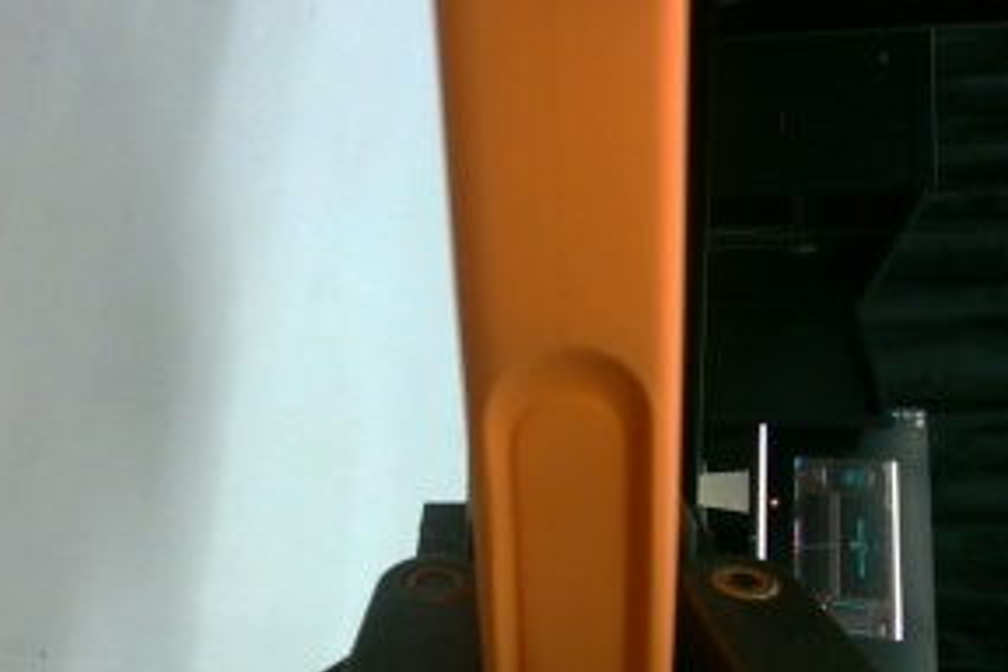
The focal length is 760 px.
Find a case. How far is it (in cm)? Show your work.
Location: (568, 264)
Opposite edges: (470, 420), (680, 420)
Size in pixels = 680 - 470 = 210 px
Physical size: about 1.3 cm
Distance from the camera = focal length * physical size / size in pixels = 760 * 1.3 / 210 = 4.7 cm
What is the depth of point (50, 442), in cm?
13.4
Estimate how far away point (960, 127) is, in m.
2.002
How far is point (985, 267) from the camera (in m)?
1.954
